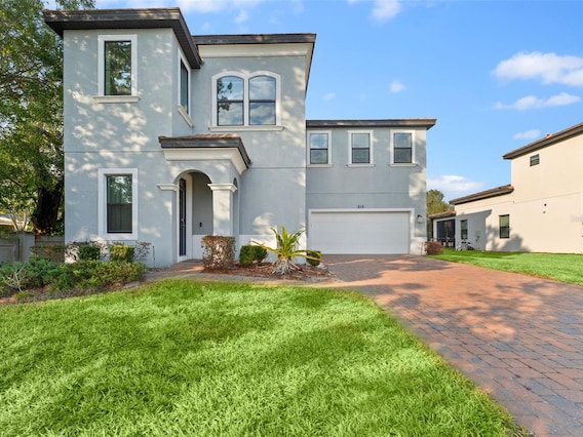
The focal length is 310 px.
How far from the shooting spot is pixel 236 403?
2.24 meters

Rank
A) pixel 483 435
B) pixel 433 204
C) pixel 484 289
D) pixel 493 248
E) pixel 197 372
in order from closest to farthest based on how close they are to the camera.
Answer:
pixel 483 435, pixel 197 372, pixel 484 289, pixel 493 248, pixel 433 204

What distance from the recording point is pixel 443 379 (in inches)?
103

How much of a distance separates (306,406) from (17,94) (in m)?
12.9

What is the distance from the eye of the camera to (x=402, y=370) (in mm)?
2742

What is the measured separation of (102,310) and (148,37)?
7574 mm

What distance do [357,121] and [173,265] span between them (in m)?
10.6

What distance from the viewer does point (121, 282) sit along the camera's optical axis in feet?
19.7

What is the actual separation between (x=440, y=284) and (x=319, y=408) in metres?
5.71

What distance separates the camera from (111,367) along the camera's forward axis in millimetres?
2764

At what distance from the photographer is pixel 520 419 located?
2.17m

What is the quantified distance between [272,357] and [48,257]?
7946 mm

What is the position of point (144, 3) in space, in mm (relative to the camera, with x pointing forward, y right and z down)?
(8608, -4263, -6200)

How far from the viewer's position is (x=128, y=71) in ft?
27.7

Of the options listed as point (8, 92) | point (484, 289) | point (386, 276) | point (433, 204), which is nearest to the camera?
point (484, 289)

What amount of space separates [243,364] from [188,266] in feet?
19.5

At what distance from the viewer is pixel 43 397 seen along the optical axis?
2330 millimetres

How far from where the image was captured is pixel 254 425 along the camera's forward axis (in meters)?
2.02

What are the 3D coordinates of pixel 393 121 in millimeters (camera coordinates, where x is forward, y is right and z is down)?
(14475, 4726, -4530)

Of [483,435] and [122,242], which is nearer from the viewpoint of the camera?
[483,435]

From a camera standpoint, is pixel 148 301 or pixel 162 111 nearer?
pixel 148 301

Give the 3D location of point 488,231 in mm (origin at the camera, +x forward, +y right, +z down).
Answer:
(19985, 12428, 811)

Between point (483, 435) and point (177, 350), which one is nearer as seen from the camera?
point (483, 435)
